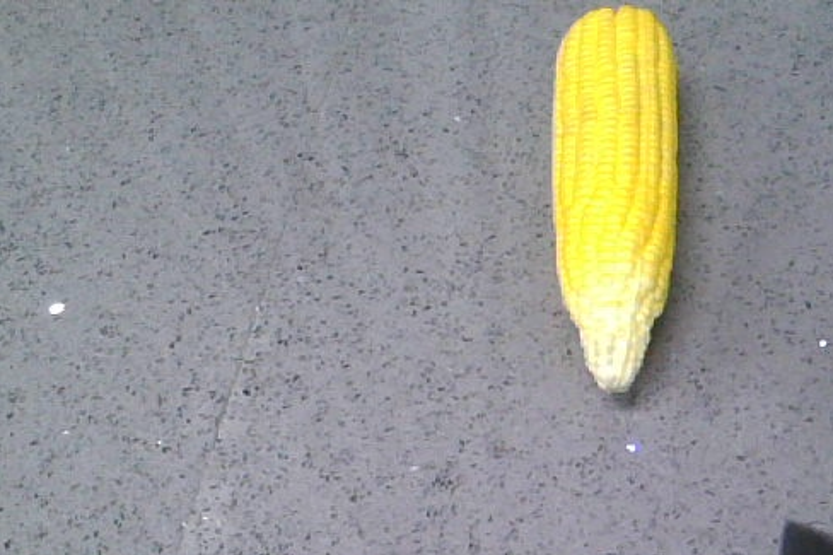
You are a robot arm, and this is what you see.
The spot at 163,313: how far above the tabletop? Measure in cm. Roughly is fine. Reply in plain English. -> Its height is 0 cm.
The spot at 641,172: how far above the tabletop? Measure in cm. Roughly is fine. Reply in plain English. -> It's 4 cm up.
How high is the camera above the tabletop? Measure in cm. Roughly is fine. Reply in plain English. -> It's 26 cm up.
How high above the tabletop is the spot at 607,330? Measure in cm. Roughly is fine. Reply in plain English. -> It's 3 cm up.
